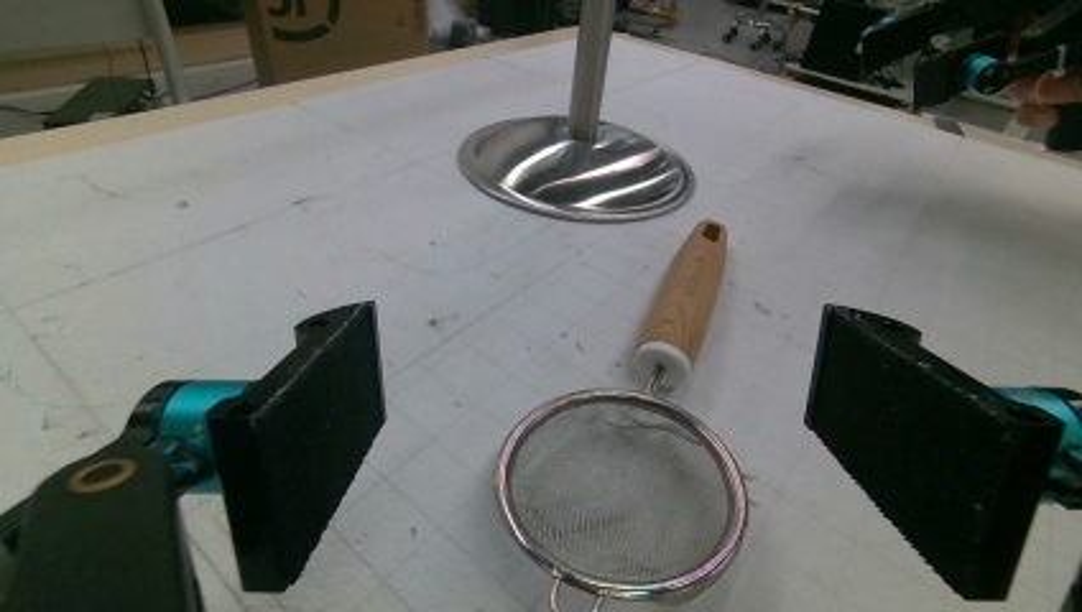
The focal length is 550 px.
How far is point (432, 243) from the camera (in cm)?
26.8
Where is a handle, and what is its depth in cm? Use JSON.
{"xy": [677, 322], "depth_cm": 20.6}
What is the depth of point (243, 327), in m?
0.21
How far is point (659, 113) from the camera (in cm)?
45.4
